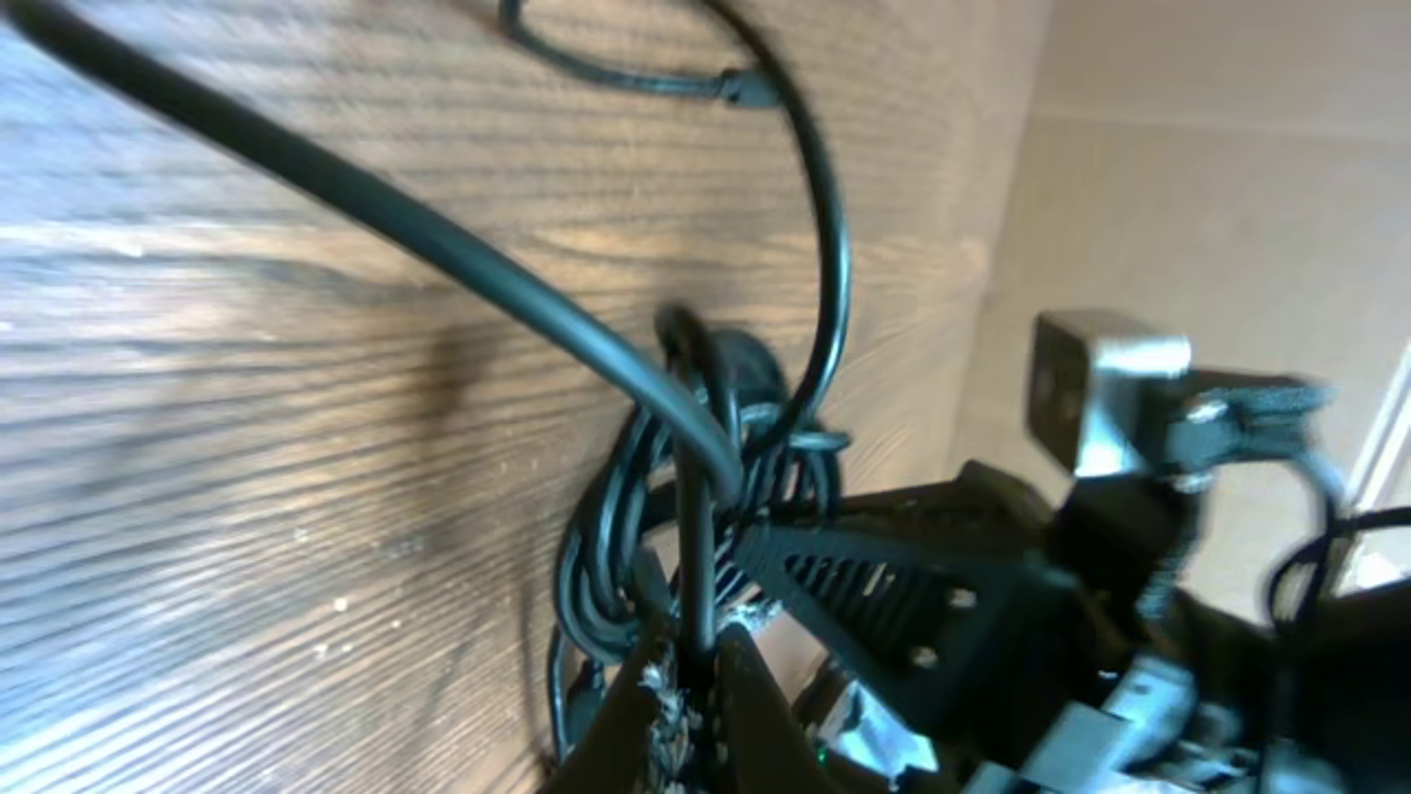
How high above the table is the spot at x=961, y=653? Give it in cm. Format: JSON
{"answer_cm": 12.3}
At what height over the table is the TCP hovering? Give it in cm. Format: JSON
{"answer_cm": 9.7}
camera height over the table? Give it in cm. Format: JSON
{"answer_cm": 13.2}
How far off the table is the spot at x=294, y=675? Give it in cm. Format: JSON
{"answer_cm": 0.0}
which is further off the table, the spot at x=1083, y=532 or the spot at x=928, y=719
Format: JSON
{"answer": "spot at x=1083, y=532"}
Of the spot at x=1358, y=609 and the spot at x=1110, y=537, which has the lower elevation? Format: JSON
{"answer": "spot at x=1110, y=537"}
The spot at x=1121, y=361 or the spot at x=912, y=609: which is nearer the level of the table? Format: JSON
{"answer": "spot at x=912, y=609"}
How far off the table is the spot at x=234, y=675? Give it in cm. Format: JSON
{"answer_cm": 0.0}
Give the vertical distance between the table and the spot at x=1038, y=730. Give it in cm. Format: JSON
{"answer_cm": 14.6}
